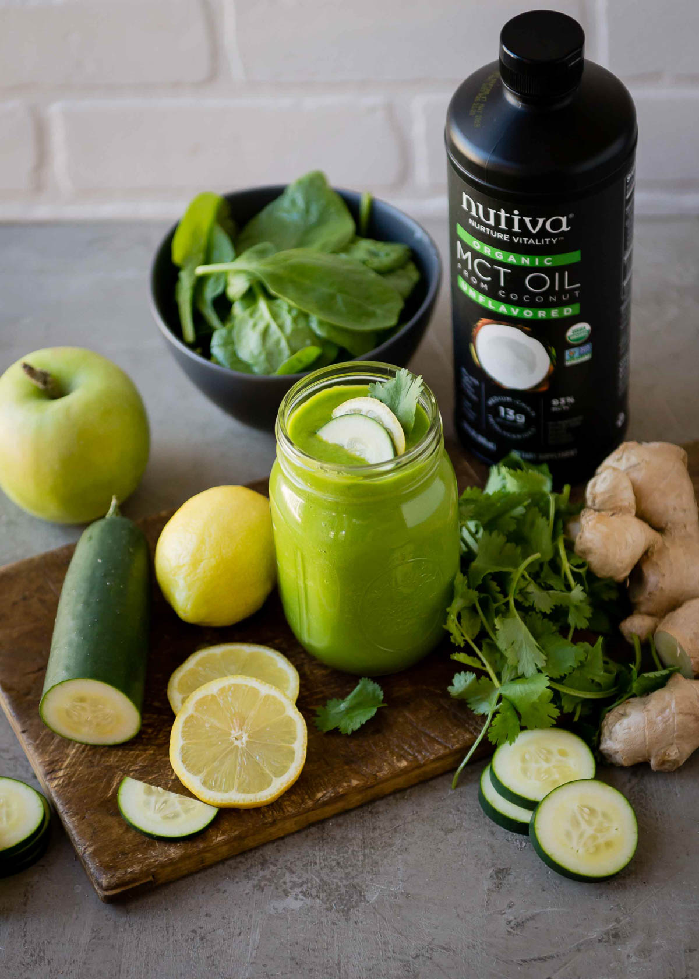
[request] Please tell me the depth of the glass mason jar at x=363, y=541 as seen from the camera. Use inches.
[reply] The depth is 27.1 inches.
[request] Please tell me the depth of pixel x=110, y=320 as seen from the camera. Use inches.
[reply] The depth is 38.3 inches.
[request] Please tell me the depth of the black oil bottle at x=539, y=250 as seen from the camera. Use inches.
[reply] The depth is 28.5 inches.
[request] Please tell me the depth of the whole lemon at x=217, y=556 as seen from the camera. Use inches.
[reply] The depth is 29.1 inches.
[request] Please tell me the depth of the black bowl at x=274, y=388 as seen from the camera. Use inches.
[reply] The depth is 31.6 inches.
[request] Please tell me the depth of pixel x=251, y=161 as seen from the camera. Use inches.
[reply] The depth is 40.4 inches.
